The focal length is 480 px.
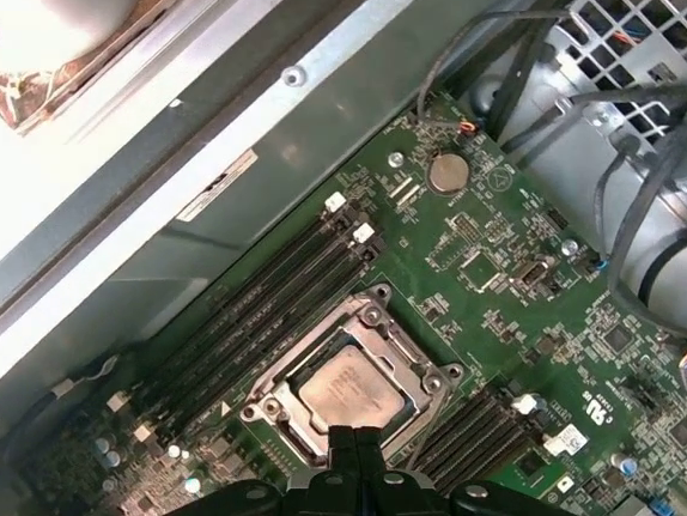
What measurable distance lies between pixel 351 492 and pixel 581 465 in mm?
196

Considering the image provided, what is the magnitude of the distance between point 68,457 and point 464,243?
23.9cm

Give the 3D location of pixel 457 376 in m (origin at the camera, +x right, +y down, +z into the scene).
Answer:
(0.059, 0.061, 0.247)

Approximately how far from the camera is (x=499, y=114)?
262mm

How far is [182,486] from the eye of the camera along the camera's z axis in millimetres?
245

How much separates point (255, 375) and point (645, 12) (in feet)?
0.797

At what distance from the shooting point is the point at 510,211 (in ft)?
0.823

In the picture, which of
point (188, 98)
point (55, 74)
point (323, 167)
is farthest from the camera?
point (55, 74)

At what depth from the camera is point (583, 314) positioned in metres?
0.250

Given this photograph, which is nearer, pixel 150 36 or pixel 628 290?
pixel 628 290

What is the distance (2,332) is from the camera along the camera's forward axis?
9.9 centimetres

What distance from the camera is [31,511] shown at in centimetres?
22.3

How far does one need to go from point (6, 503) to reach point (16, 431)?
0.036 meters

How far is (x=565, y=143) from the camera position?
0.876 ft

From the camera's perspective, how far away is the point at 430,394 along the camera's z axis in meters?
0.241

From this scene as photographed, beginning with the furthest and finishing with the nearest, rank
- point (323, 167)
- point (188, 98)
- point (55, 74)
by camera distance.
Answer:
point (55, 74), point (323, 167), point (188, 98)

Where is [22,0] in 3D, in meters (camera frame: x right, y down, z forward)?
(-0.167, -0.134, 0.239)

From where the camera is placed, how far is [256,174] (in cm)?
16.1

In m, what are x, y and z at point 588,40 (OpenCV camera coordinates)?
(0.121, -0.108, 0.239)

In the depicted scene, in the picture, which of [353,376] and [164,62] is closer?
[353,376]

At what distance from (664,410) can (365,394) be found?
0.156 m

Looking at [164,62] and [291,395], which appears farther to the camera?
[164,62]

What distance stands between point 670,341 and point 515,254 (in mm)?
92
